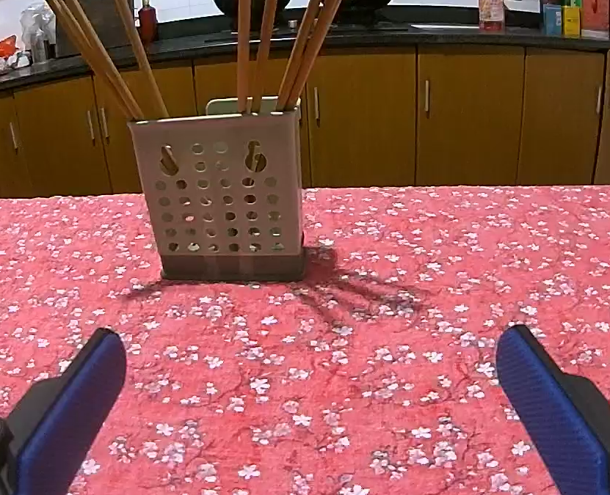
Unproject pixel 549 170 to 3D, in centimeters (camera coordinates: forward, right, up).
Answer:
(158.0, 96.7, 28.9)

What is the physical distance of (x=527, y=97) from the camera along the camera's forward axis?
144.0 centimetres

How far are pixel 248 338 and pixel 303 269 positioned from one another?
0.091m

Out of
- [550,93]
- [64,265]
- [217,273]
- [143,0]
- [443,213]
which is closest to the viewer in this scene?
[217,273]

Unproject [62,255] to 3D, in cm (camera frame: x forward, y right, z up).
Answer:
(43.4, -25.9, -1.3)

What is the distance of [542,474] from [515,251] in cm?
24.7

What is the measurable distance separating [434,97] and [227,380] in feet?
4.609

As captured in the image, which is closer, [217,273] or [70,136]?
[217,273]

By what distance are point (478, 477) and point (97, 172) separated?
1.662m

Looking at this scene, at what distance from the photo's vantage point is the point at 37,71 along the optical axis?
144.1 cm

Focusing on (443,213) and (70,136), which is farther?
(70,136)

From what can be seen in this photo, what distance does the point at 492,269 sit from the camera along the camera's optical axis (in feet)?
1.229

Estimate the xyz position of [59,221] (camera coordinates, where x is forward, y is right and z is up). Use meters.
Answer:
(0.503, -0.306, 0.027)

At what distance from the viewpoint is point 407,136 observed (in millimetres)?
1519

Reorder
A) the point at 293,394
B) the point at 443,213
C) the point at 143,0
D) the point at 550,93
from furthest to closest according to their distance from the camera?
the point at 143,0
the point at 550,93
the point at 443,213
the point at 293,394

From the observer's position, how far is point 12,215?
52.9cm

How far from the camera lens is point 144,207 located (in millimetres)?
530

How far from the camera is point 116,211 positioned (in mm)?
519

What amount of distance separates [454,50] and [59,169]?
1.522 m

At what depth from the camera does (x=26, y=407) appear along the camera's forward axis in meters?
0.074

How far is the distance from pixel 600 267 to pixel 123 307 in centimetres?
42.8

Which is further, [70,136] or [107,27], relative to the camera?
[107,27]

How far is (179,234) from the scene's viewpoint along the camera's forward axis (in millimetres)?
370
